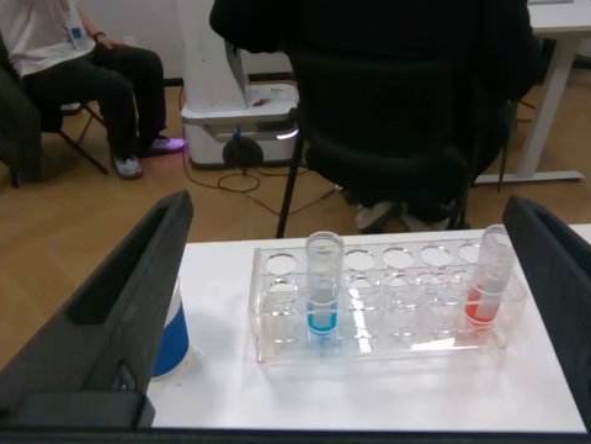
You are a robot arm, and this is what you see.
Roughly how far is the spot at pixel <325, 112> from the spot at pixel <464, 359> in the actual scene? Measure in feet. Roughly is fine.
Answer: 3
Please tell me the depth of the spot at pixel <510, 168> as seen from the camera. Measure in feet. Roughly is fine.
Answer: 6
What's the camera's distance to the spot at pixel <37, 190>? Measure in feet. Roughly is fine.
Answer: 7
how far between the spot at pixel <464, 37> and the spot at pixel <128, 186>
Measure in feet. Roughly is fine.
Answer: 5
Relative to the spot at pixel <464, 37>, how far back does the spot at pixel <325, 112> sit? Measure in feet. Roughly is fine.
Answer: 1
